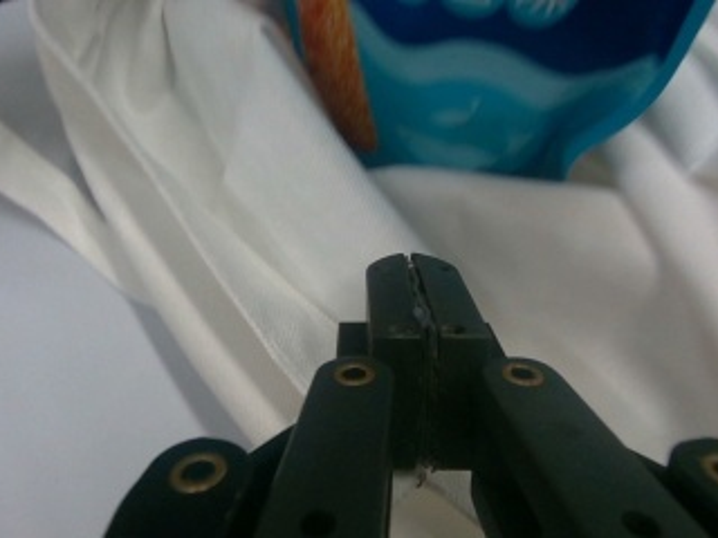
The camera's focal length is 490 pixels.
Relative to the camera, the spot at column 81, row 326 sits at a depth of 185 millimetres.
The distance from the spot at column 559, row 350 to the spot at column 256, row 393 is 99 millimetres.
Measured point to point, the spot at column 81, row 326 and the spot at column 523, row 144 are 170 millimetres apart.
